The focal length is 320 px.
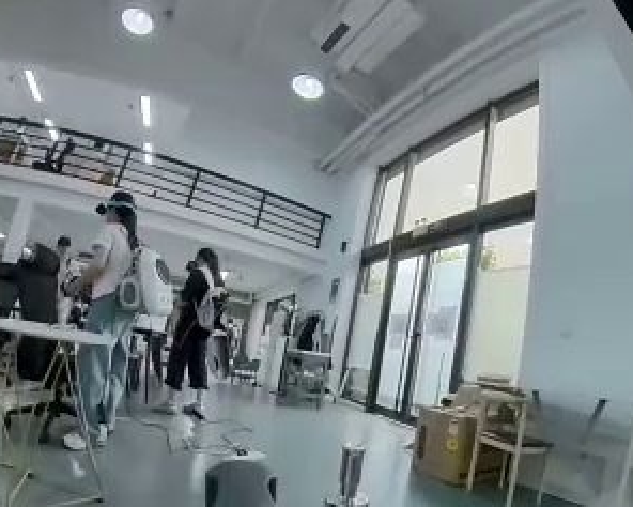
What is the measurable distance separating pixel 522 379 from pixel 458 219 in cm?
222.7

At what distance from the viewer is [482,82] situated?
390.1 centimetres

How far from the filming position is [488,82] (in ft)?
12.637

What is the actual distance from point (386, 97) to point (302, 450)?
5437 mm

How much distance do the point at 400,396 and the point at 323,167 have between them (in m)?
4.884

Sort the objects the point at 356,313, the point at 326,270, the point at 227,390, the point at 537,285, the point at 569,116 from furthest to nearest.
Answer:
1. the point at 326,270
2. the point at 356,313
3. the point at 227,390
4. the point at 569,116
5. the point at 537,285

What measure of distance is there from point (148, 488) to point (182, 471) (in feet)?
0.933

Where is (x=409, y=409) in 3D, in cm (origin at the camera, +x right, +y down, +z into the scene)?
(108.1, 188.7, 350.4)

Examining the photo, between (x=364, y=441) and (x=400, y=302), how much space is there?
7.333 ft

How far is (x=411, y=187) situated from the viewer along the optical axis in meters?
5.191

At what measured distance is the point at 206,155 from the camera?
6121mm

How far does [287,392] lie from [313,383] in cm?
65.3

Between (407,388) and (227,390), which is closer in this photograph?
(407,388)

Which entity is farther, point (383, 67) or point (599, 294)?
point (383, 67)

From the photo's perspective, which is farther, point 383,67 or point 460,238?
point 383,67

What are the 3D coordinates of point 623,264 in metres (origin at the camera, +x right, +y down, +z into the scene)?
(2.068, -0.086, 1.629)

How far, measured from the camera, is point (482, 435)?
5.021ft

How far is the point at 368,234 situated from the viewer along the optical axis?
19.105 feet

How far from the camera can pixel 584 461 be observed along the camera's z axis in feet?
4.058

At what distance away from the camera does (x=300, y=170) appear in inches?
267.42

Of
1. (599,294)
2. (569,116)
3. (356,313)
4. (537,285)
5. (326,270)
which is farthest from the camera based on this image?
(326,270)

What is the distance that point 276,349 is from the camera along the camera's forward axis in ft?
19.442

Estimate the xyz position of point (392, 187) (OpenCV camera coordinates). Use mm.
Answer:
(1272, -1190, 5736)
